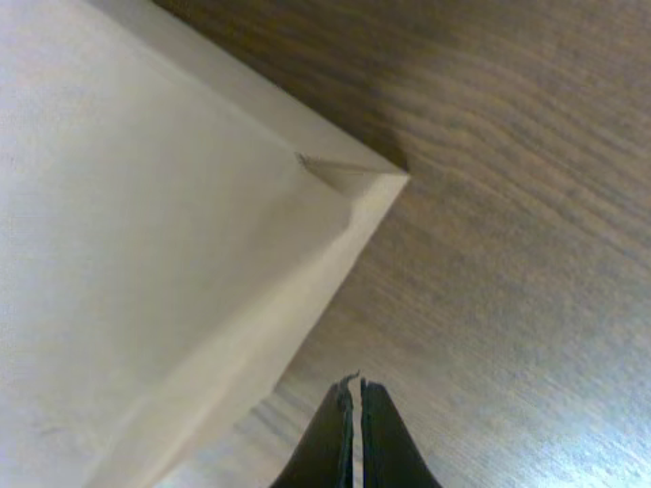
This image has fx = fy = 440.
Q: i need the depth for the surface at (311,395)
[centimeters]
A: Somewhere near 22.4 cm.
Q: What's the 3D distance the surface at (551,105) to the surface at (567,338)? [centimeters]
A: My estimate is 9.2 cm.
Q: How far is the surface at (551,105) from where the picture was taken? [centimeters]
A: 16.2 cm.
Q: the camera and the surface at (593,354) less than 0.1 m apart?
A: no
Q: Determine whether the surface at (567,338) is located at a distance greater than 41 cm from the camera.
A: no
